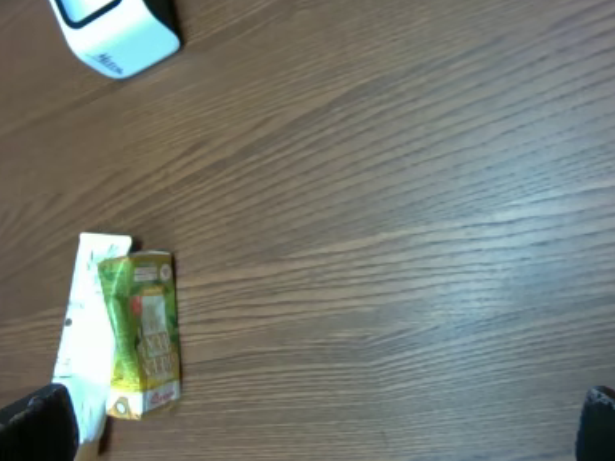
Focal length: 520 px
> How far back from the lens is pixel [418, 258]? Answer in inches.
about 15.0 inches
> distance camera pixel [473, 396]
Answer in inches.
about 14.0 inches
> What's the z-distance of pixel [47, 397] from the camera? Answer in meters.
about 0.089 meters
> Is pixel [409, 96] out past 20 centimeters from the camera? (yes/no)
yes
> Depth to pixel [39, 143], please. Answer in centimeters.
about 57.0 centimeters
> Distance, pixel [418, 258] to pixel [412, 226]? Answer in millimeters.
about 24 millimeters
